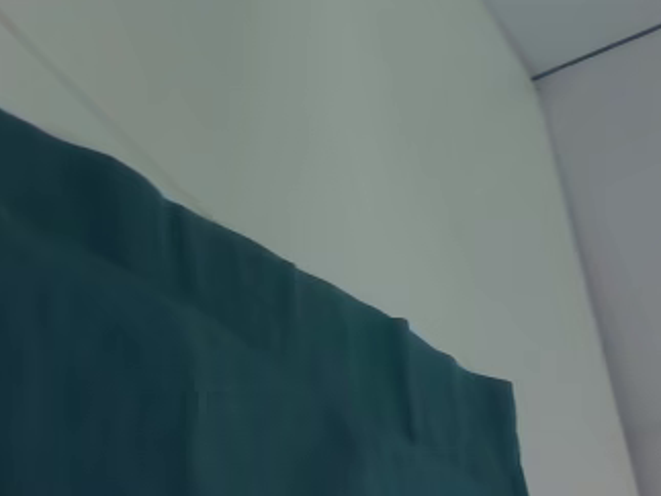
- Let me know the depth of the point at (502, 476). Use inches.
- That's 26.1 inches.
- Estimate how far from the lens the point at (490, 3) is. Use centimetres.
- Maybe 114.9 centimetres.
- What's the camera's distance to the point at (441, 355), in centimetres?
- Depth: 65.5 centimetres.
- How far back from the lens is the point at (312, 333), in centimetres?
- 51.0 centimetres or so.
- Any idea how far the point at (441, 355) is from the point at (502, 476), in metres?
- Roughly 0.070 metres in a straight line.
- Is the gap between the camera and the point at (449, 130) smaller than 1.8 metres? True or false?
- True.
